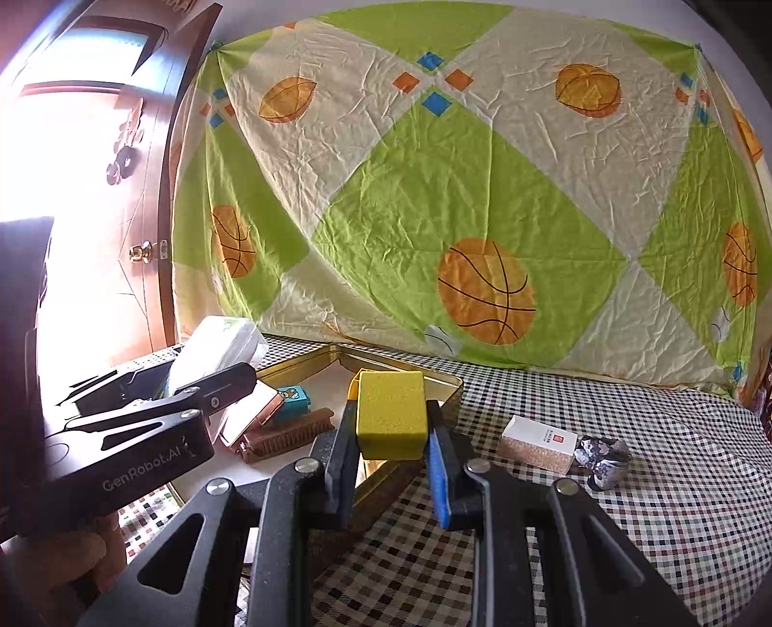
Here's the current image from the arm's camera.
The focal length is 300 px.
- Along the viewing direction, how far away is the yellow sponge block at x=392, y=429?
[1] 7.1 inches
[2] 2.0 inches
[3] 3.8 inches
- [3] 3.8 inches
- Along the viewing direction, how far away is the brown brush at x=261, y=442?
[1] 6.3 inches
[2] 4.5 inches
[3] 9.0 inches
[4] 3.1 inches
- [3] 9.0 inches
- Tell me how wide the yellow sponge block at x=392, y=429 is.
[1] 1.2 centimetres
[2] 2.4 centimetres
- [2] 2.4 centimetres
